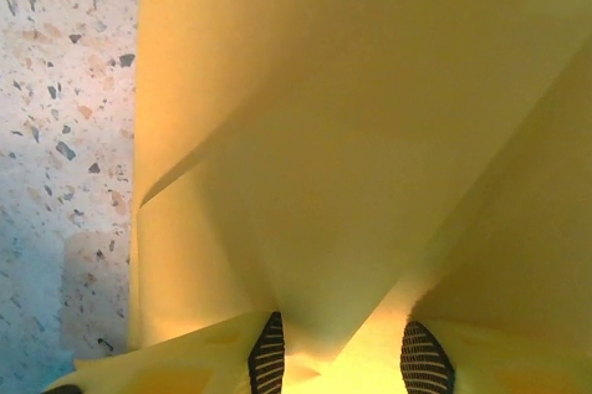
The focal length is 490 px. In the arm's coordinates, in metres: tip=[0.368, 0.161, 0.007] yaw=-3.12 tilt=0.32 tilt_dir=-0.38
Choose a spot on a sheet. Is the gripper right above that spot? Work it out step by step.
Sheet: pixel (355, 126)
Spot straight below the gripper: (351, 336)
Gap right in the picture ≈ 0.001 m
Gap up in the picture ≈ 0.042 m
Picture right, in the arm's axes = (cos(yaw), sin(yaw)) = (cos(-3.12), sin(-3.12)) = (-1.000, -0.022)
Picture up, in the arm's axes = (-sin(yaw), cos(yaw)) = (0.022, -1.000)
Move = gap right · picture right + gap up · picture up = 0.001 · (-1.000, -0.022) + 0.042 · (0.022, -1.000) = (0.000, -0.042) m
Goal = tip + move = (0.368, 0.161) + (0.000, -0.042) = (0.368, 0.119) m
Distance to move = √(0.000² + (-0.042)²) = 0.042 m
Lined up (within 0.02 m)? 0.042 ≥ 0.02, so no
